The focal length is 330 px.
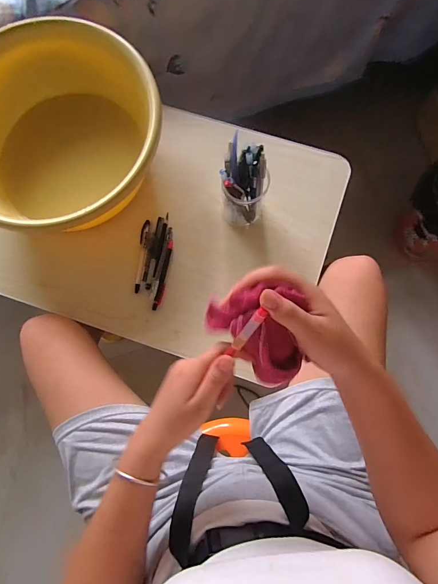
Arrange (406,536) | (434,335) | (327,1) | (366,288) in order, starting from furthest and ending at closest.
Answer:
(434,335) → (327,1) → (366,288) → (406,536)

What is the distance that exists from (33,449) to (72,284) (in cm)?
61.7

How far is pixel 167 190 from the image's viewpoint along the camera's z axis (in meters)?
0.660

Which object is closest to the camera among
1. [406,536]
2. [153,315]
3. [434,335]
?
[406,536]

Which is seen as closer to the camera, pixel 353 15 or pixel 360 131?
pixel 353 15

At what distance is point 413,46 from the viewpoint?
3.142 ft

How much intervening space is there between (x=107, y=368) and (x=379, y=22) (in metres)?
1.044

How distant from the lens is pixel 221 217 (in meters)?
0.655

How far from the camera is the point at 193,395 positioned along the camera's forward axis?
303mm

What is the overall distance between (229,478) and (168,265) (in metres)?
0.380

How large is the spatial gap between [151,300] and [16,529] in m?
0.881

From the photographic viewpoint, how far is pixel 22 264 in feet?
2.092

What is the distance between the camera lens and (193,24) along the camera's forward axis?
0.716m

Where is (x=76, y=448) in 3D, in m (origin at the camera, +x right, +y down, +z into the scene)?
(-0.213, 0.234, 0.465)

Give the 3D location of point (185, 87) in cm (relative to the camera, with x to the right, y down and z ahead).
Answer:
(-8.4, -49.4, 81.6)

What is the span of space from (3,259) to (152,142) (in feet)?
1.240

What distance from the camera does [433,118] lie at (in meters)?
1.077

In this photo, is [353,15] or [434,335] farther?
[434,335]

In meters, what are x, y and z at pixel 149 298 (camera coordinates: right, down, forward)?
(-0.134, 0.014, 0.611)

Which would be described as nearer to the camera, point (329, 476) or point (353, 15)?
point (329, 476)

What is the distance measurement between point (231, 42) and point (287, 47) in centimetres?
17.0

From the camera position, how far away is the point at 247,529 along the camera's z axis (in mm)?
346

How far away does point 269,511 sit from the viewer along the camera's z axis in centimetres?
36.0
